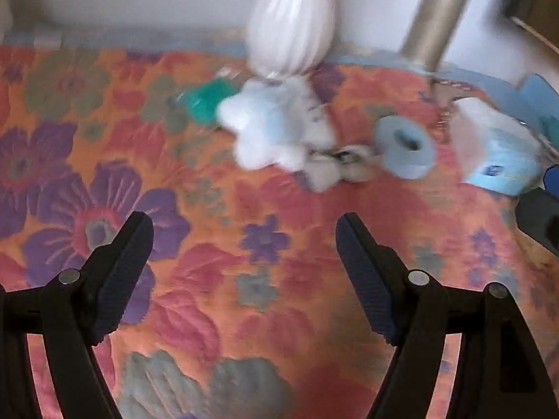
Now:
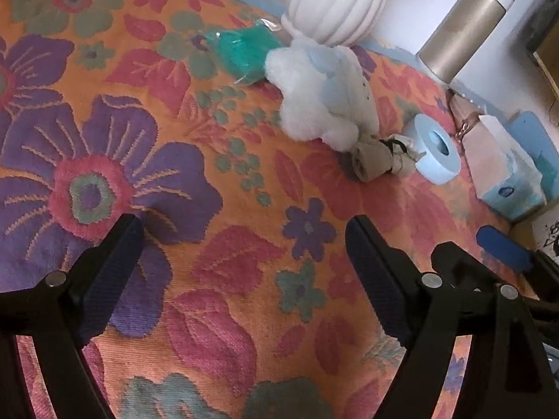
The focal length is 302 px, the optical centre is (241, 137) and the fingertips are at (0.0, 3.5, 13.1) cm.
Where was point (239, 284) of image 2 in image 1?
[205, 285]
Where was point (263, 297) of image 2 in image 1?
[224, 294]
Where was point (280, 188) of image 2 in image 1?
[239, 210]
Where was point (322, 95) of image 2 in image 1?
[267, 130]
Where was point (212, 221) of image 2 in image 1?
[184, 242]
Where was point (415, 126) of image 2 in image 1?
[380, 129]
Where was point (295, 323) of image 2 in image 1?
[251, 313]
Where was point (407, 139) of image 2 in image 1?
[360, 148]
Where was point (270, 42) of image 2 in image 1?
[223, 92]
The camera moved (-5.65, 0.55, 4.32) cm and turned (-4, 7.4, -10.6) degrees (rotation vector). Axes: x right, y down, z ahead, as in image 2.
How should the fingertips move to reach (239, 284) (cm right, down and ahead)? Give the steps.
Match in image 1: (205, 285)
Lens distortion: too large to triangulate
Depth ≈ 12.0 cm
Right of the camera ≈ -0.1 cm
Down from the camera ≈ 6.4 cm
Offset = (right, down, depth) − fingertips = (-0.1, 6.4, 12.0) − (0.0, 3.5, 13.1) = (-0.1, 2.9, -1.1) cm
Between the fingers? no
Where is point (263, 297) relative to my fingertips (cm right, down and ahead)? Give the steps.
Match in image 1: (224, 294)
Lens distortion: too large to triangulate
Depth ≈ 11.9 cm
Right of the camera ≈ 1.0 cm
Down from the camera ≈ 7.1 cm
Offset = (right, down, depth) − fingertips = (1.0, 7.1, 11.9) − (0.0, 3.5, 13.1) = (1.0, 3.6, -1.2) cm
Between the fingers? no
